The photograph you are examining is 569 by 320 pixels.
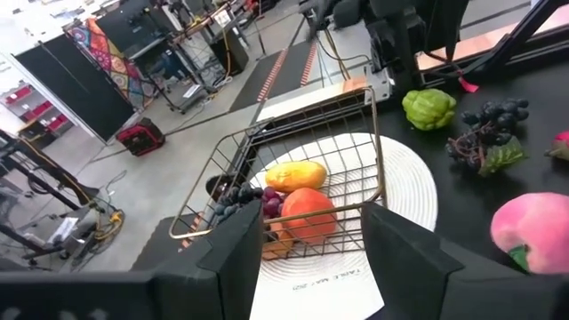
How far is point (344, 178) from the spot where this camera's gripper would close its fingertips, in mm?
380

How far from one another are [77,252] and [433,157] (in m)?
3.071

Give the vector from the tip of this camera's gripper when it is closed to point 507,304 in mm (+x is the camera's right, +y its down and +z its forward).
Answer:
(24, 3, -65)

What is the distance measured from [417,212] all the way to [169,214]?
2.327m

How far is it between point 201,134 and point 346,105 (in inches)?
112.61

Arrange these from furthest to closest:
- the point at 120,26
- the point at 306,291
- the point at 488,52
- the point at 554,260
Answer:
the point at 120,26 → the point at 488,52 → the point at 306,291 → the point at 554,260

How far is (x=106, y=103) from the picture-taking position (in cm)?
445.7

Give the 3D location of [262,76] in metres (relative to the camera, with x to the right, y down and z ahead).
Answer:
(-0.314, -1.106, 3.711)

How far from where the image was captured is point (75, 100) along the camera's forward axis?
408.6 centimetres

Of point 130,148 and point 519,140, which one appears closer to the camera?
point 519,140

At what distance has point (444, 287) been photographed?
0.194 ft

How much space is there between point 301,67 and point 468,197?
124.91 inches

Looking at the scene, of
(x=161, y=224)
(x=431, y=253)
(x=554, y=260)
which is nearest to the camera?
(x=431, y=253)

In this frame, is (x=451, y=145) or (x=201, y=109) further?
(x=201, y=109)

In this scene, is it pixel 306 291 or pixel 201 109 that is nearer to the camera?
pixel 306 291

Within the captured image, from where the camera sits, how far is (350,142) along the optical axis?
0.541m

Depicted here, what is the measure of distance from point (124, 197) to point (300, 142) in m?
3.020

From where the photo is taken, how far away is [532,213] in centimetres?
25.1

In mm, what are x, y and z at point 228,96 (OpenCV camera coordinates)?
(-780, -875, 3801)

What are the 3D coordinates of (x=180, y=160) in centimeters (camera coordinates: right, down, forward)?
(-113.7, -2.4, 305.3)

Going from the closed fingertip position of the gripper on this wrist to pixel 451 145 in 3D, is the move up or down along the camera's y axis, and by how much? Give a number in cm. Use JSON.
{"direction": "up", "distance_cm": 4.2}

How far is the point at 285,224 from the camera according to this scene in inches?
15.09

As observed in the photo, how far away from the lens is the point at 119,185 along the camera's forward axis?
3.343 metres

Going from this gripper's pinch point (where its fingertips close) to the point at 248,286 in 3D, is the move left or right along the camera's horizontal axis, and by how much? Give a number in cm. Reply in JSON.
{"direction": "left", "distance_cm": 2.1}

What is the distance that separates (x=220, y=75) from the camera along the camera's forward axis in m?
4.287

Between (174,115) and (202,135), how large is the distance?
1367 mm

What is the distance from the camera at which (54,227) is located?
2979mm
